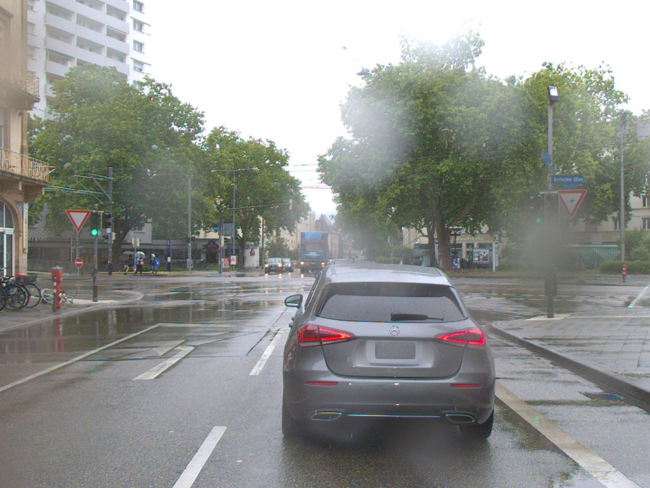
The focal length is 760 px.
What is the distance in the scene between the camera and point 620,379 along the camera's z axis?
9267 millimetres

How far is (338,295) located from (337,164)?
58674mm

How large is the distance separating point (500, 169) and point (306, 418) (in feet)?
184

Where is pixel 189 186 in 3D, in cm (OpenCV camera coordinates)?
(-1381, -556, 7847)

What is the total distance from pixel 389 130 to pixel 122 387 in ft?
175

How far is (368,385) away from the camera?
18.7 feet

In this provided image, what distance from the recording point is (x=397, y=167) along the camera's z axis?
61075 millimetres

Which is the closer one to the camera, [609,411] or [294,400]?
[294,400]

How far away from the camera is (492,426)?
5644mm

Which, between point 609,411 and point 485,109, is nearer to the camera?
point 609,411

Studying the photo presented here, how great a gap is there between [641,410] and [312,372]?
3.90 meters

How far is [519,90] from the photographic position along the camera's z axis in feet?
194

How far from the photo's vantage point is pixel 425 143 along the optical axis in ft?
213

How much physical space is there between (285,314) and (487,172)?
226 ft

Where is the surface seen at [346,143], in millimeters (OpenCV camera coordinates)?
(1946, -8583, 68022)

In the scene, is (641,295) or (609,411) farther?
(641,295)

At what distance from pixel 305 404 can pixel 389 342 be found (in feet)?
2.53

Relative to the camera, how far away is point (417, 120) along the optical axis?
60299 millimetres

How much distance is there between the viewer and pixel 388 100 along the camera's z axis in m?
62.2

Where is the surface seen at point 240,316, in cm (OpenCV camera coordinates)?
(-63, 52, 576)

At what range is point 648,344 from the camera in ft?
39.2

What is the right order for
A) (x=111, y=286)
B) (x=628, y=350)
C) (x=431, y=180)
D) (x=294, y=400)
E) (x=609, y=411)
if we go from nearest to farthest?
(x=294, y=400) < (x=609, y=411) < (x=628, y=350) < (x=111, y=286) < (x=431, y=180)

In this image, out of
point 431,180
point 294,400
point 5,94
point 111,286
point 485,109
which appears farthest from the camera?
point 431,180
